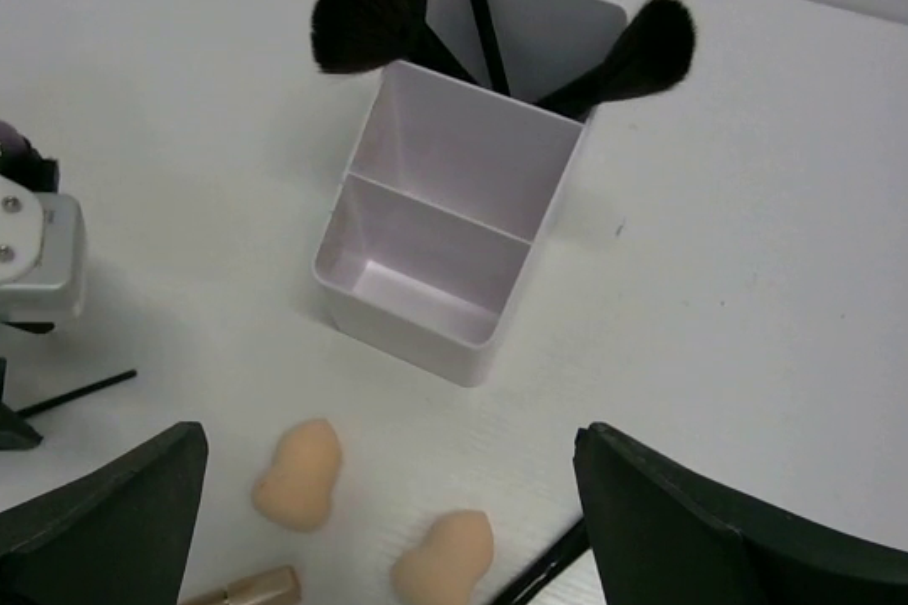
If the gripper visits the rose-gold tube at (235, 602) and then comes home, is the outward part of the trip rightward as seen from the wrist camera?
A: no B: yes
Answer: A
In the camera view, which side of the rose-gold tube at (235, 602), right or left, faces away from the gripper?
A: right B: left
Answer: B
